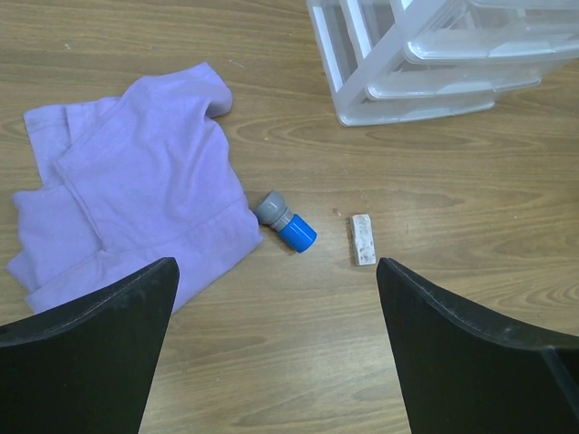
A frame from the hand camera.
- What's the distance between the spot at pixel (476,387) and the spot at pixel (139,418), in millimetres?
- approx. 101 mm
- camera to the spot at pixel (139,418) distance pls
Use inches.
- approx. 4.5 in
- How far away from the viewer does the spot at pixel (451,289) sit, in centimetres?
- approx. 41.8 cm
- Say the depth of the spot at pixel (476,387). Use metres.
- approx. 0.071 m
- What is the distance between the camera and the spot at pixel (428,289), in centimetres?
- approx. 10.5 cm
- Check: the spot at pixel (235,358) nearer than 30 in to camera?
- yes
